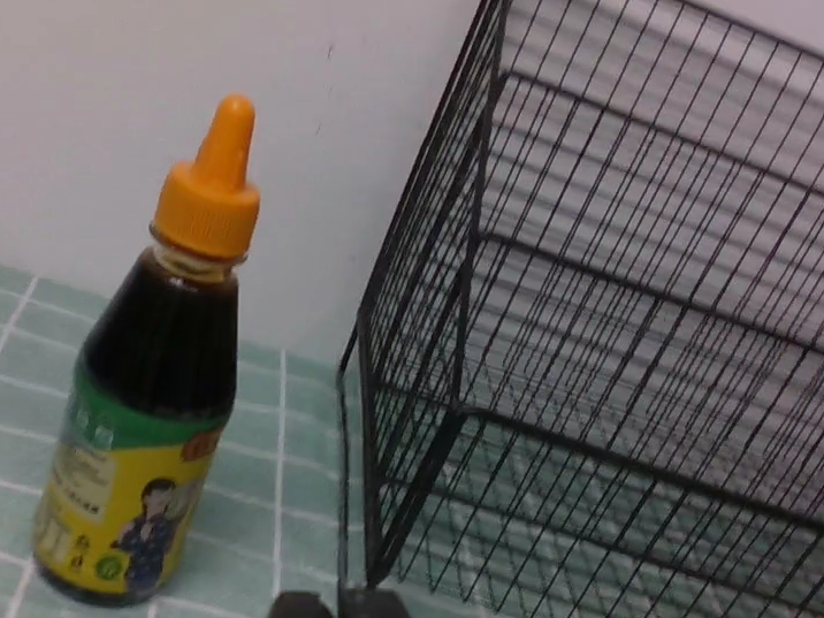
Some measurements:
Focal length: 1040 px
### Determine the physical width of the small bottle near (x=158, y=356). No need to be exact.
2in

